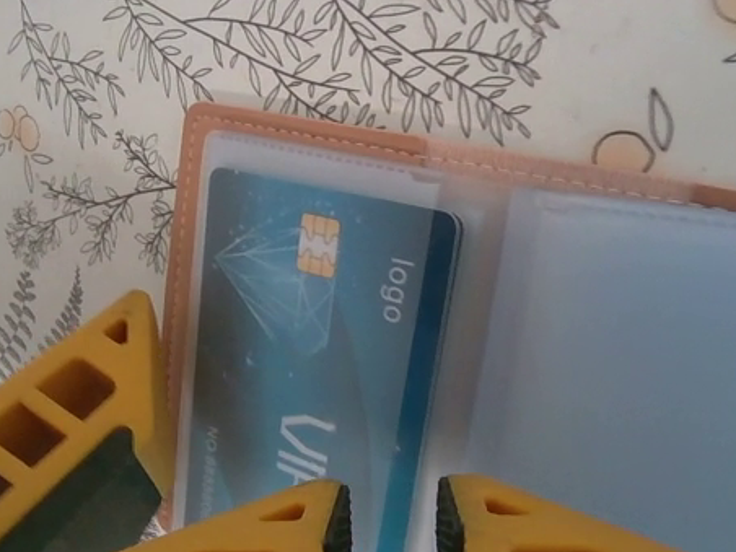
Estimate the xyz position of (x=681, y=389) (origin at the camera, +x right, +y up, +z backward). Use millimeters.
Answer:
(45, -16, -89)

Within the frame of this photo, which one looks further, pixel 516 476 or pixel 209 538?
pixel 516 476

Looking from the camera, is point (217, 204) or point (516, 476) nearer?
point (516, 476)

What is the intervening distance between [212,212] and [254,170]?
1.2cm

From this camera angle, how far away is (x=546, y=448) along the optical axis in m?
0.10

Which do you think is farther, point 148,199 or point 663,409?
point 148,199

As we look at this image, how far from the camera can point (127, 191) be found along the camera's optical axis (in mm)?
158

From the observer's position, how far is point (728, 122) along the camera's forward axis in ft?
0.30

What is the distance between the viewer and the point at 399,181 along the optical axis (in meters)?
0.12

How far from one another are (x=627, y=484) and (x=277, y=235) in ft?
0.25

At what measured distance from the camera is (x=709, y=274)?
0.291 ft

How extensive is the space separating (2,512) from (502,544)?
0.07 m

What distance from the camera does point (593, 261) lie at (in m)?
0.10

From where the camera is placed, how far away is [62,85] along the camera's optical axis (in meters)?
0.17

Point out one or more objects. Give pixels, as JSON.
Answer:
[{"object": "clear sleeve", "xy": [463, 293]}]

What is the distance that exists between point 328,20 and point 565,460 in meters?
0.09

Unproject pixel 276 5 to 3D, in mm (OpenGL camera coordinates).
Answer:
(-18, 55, -130)

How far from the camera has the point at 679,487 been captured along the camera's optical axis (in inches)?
3.56
